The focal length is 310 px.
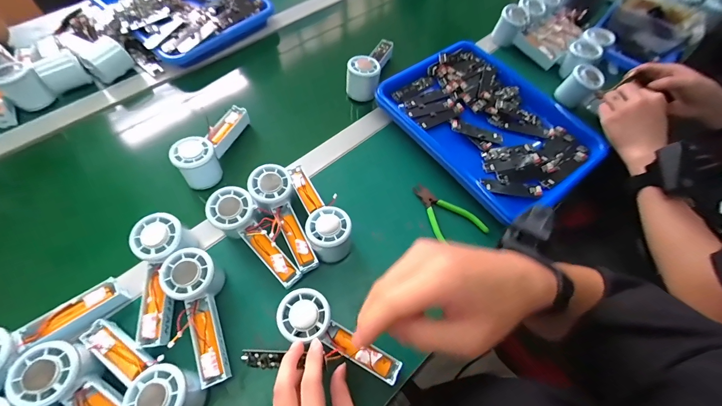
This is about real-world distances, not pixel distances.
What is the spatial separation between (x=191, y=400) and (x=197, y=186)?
286 millimetres

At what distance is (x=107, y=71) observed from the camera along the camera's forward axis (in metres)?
0.546

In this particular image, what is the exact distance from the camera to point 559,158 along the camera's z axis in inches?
20.27

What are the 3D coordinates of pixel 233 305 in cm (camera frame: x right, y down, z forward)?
(-16.4, 13.2, 40.2)

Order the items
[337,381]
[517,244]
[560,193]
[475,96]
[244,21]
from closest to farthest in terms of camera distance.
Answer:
1. [517,244]
2. [337,381]
3. [560,193]
4. [475,96]
5. [244,21]

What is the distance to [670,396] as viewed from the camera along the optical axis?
0.219 metres

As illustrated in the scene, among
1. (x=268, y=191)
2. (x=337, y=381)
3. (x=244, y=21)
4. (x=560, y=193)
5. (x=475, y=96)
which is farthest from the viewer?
(x=244, y=21)

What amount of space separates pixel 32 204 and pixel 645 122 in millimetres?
1205

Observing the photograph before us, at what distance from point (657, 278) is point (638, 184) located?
14.1cm

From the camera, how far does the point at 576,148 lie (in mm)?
519

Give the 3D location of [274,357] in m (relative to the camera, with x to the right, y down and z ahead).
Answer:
(-0.092, 0.165, 0.332)

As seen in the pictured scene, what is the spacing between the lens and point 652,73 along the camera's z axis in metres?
0.543

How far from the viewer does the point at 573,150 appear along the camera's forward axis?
20.50 inches

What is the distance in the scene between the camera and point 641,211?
18.20 inches

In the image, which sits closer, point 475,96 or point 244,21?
point 475,96

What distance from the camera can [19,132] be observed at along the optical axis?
52.0cm

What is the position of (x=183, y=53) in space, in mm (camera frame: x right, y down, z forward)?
(-326, -275, 573)

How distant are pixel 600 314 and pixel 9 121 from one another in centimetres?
86.0

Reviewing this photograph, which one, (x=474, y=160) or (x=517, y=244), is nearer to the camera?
(x=517, y=244)

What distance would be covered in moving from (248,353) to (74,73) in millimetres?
570

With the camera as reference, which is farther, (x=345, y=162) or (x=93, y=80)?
(x=93, y=80)

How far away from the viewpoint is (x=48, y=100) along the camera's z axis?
0.533m

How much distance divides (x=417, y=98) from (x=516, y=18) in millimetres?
286
